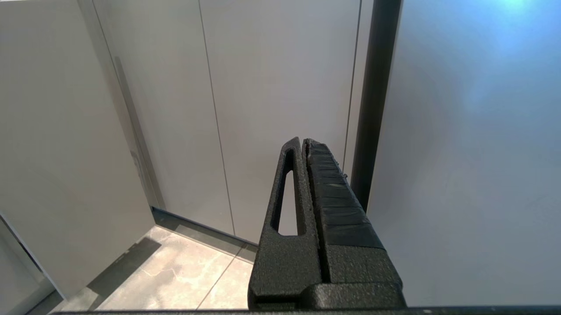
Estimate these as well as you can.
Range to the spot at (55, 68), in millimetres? Approx. 589 mm
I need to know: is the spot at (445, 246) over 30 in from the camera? No
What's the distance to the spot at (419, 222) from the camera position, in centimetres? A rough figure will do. Approx. 51 cm
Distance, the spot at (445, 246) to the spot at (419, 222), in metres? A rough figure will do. Approx. 0.06 m
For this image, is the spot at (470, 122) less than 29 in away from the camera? Yes
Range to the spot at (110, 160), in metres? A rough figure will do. Approx. 0.75 m
